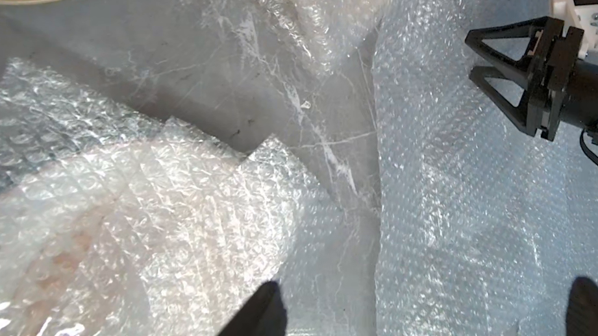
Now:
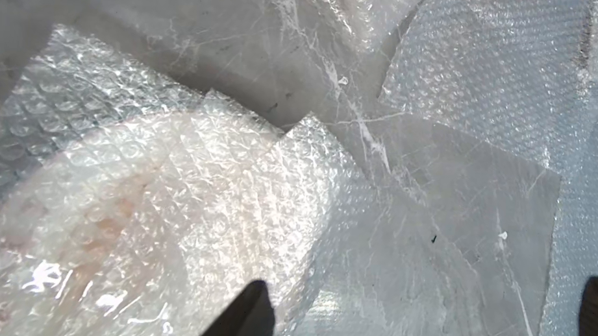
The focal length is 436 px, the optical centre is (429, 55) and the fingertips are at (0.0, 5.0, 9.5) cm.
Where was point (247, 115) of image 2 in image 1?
[208, 140]
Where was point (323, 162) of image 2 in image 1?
[286, 183]
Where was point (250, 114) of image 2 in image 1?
[211, 140]
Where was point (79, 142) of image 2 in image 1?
[35, 175]
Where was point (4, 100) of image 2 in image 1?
out of view
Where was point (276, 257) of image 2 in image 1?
[242, 283]
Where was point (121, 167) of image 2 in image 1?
[78, 199]
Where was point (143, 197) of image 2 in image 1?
[101, 228]
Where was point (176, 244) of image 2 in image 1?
[137, 275]
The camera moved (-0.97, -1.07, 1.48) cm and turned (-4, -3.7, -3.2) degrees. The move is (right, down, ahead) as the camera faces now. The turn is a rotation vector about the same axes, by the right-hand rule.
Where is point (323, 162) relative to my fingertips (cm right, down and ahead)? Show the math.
Same point in image 1: (286, 183)
Lens distortion: small
Without the rotation = (286, 183) rotated by (4, 3.7, 3.2) degrees = (313, 141)
Shift in y = 141 - 162 = -21 px
Pixels from centre = 141 - 55 = 86 px
Depth = (focal length * move down - pixels from centre * move ahead) / shift = (436 * (-1.07) - 86 * 1.48) / (-21) = (-466.52 - 127.28) / (-21) = -593.8 / (-21) = 28.3 cm
Right of the camera: about -6.9 cm
Down from the camera: about 6.5 cm
From the fingertips = (right, down, depth) - fingertips = (-6.9, 6.5, 28.3) - (0.0, 5.0, 9.5) = (-6.9, 1.5, 18.8) cm
Would closing now pinch that exact spot? no
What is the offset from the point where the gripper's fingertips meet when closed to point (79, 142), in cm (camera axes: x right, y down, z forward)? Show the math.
Same point in image 1: (35, 175)
Lens distortion: small
Without the rotation = (35, 175) rotated by (4, 3.7, 3.2) degrees = (84, 118)
Shift in y = 118 - 142 = -24 px
Pixels from centre = 118 - 55 = 63 px
Depth = (focal length * move down - pixels from centre * move ahead) / shift = (436 * (-1.07) - 63 * 1.48) / (-24) = (-466.52 - 93.24) / (-24) = -559.76 / (-24) = 23.3 cm
Right of the camera: about -18.7 cm
Down from the camera: about 4.4 cm
From the fingertips = (right, down, depth) - fingertips = (-18.7, 4.4, 23.3) - (0.0, 5.0, 9.5) = (-18.7, -0.6, 13.8) cm
Would closing now pinch that exact spot? no
